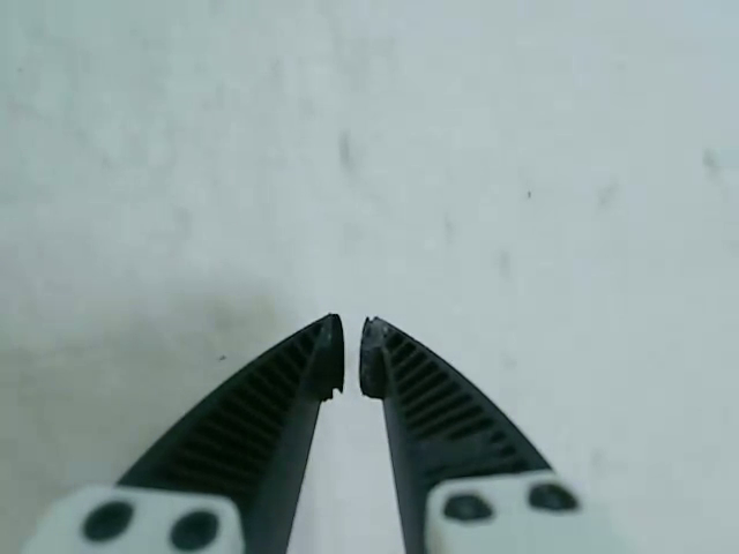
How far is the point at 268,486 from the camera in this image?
0.084 meters

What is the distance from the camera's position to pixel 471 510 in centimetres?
7.4

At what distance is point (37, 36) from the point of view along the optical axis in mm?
138

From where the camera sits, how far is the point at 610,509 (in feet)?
0.573

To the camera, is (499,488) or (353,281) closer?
(499,488)

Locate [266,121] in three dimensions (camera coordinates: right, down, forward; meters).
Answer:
(-0.029, -0.043, 0.155)

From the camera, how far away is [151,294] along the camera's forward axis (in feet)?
0.453

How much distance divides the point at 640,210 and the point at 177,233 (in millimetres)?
165

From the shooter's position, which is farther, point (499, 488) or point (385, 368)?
point (385, 368)

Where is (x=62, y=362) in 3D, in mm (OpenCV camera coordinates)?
(-74, 23, 129)

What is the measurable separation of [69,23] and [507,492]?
154 millimetres

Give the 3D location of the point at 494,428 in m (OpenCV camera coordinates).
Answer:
(0.023, 0.028, 0.093)

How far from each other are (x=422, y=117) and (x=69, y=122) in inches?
4.05

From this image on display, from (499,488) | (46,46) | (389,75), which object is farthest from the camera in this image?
(389,75)

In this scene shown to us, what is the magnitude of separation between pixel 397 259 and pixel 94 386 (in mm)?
90

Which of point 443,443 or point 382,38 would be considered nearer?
point 443,443

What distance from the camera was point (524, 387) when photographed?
0.171 meters

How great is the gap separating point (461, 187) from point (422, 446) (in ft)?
0.341

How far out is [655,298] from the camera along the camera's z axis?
194mm

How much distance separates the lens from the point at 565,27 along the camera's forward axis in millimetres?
199

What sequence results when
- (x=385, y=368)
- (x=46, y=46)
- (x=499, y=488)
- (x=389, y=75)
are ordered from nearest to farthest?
(x=499, y=488), (x=385, y=368), (x=46, y=46), (x=389, y=75)

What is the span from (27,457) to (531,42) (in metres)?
0.202

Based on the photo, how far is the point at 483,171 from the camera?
17.8 centimetres
